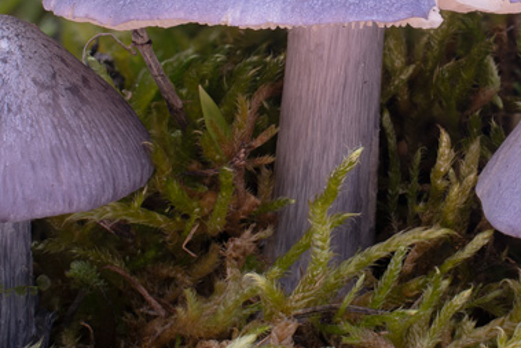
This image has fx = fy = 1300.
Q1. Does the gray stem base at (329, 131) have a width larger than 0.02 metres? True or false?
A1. False.

